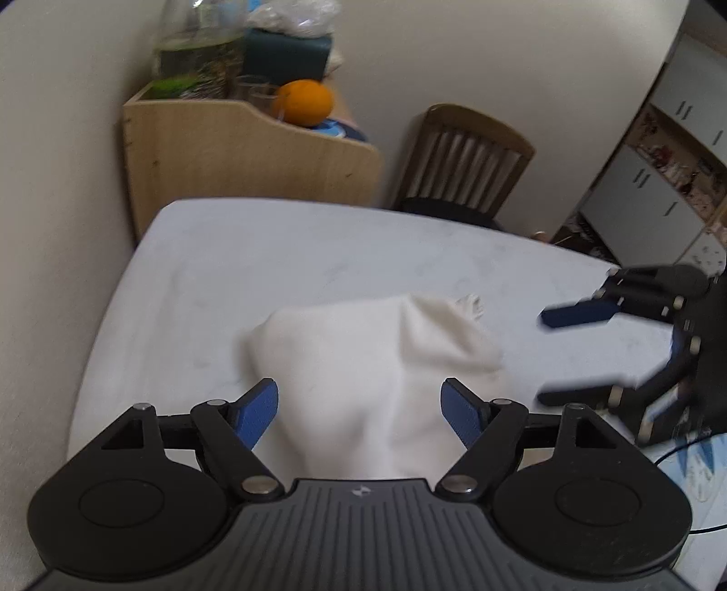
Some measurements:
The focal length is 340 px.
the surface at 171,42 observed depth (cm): 25
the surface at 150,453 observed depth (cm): 6
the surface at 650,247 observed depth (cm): 181
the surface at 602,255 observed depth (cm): 227
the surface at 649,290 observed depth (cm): 17
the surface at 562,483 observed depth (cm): 5
